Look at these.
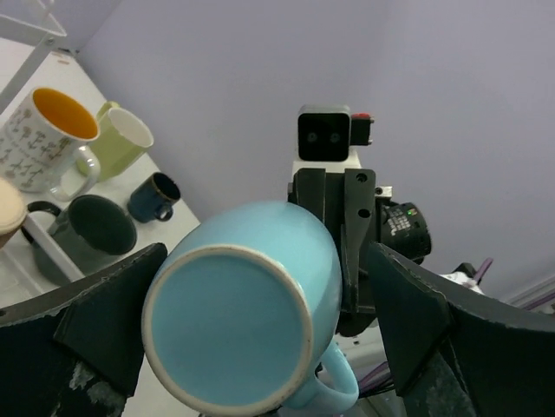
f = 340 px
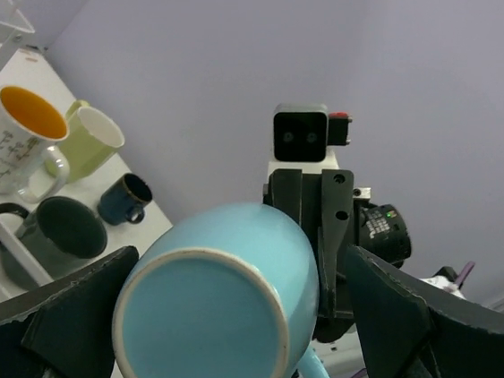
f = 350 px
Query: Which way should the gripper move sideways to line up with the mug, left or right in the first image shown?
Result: Left.
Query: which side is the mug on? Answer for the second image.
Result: Left.
